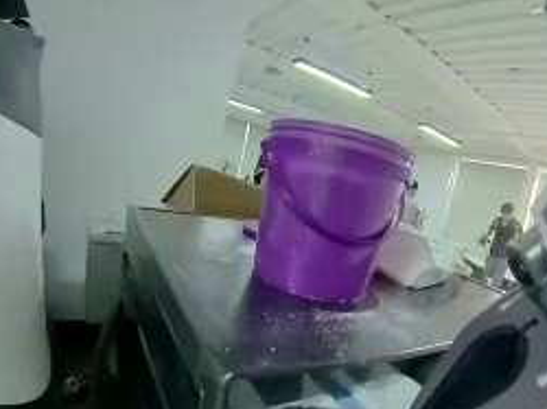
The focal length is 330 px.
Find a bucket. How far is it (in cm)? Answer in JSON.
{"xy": [335, 182], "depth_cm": 29.1}
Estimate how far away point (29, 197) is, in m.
0.271
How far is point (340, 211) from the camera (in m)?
0.299
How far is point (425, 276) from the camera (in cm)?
44.7
